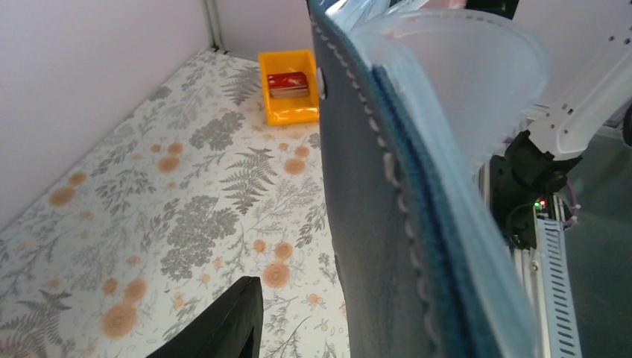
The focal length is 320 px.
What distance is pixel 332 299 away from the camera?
466 mm

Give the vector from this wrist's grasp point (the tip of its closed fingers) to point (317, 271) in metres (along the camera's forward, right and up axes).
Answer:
(0.396, -0.002, -0.108)

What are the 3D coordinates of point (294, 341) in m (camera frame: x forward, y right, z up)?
(0.430, -0.030, -0.218)

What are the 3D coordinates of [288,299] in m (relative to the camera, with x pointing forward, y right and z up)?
(0.463, -0.042, -0.174)

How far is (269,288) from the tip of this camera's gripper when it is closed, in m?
0.404

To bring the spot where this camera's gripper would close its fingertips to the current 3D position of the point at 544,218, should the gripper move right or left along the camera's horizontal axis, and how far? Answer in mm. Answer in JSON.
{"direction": "right", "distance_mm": 399}

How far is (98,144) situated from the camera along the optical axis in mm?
633

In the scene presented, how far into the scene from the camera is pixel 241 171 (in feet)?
1.991

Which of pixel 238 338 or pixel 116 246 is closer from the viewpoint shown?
pixel 238 338

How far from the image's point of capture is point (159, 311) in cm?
44.6

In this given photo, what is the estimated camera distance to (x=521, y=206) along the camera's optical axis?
0.546m

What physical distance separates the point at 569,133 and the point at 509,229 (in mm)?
181

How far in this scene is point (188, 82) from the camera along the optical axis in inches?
30.24

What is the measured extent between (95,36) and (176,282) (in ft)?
1.489

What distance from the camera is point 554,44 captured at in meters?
0.656

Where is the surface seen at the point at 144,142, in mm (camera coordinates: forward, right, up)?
(642, -346, 72)

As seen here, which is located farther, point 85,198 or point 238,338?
point 85,198

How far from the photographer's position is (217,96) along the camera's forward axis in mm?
739

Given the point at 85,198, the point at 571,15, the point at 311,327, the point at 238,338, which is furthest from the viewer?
the point at 571,15

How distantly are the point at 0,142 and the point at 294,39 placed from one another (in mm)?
623

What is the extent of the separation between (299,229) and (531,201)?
0.393 m

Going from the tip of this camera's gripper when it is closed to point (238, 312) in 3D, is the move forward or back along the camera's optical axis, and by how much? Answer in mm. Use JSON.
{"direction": "back", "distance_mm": 23}

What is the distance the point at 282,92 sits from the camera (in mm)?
727

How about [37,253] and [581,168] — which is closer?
[37,253]

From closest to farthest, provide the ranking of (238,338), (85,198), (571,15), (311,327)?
1. (238,338)
2. (311,327)
3. (85,198)
4. (571,15)

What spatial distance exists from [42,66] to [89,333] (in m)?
0.406

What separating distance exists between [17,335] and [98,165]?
293 millimetres
